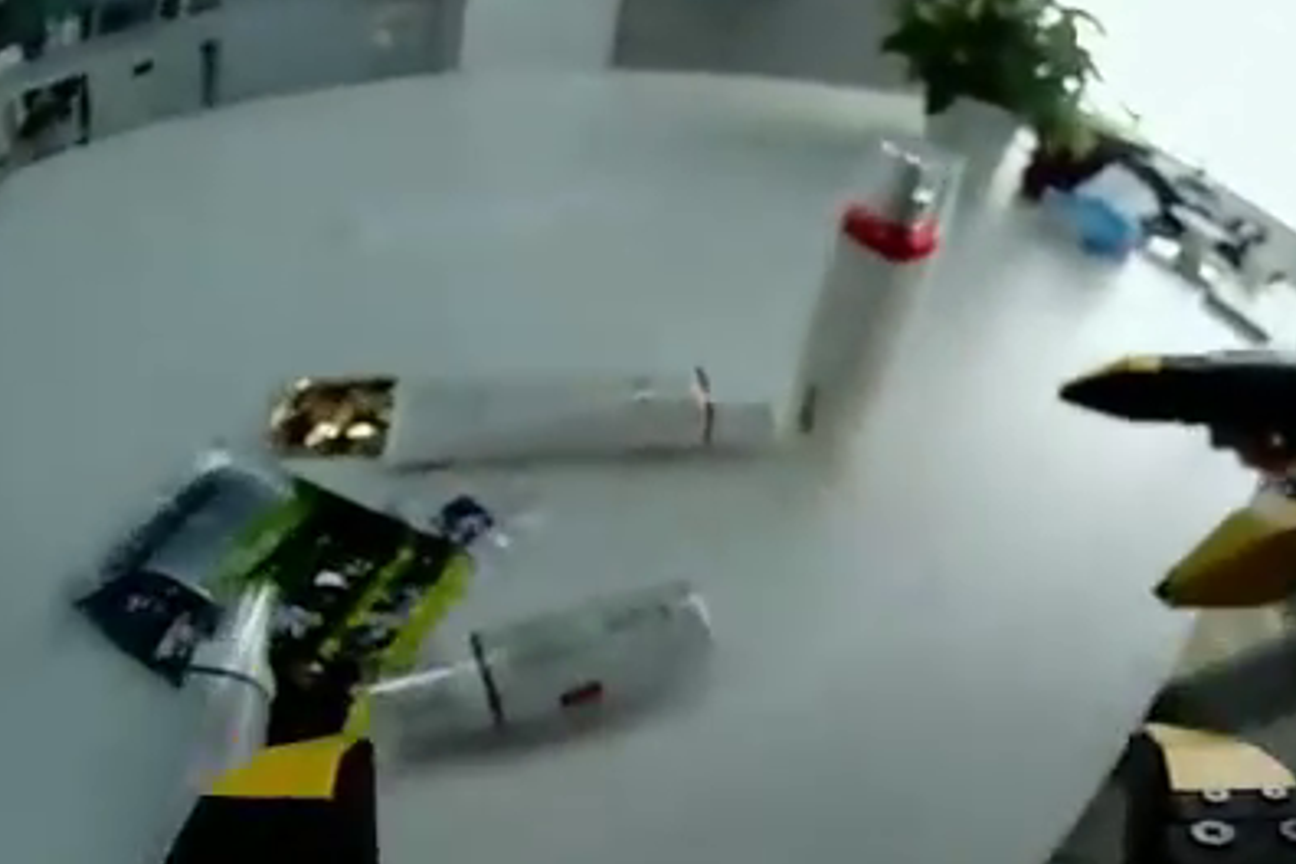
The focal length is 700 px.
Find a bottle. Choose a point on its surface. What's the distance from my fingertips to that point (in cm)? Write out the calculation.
Where the fingertips would meet: at (710, 716), depth: about 12.4 cm
Bottle: at (888, 240), depth: about 28.4 cm
Forward = object depth - fingertip depth = 28.4 - 12.4 = 16.0 cm
Right of the fingertips: about 7.3 cm
Down from the fingertips: about -14.0 cm
Total distance = sqrt(forward^2 + right^2 + down^2) = sqrt(16.0^2 + 7.3^2 + (-14.0)^2) = 22.5 cm
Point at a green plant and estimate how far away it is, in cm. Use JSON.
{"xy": [996, 37], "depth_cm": 80.9}
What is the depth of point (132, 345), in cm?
31.6
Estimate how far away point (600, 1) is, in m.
2.469
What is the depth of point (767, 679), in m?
0.255
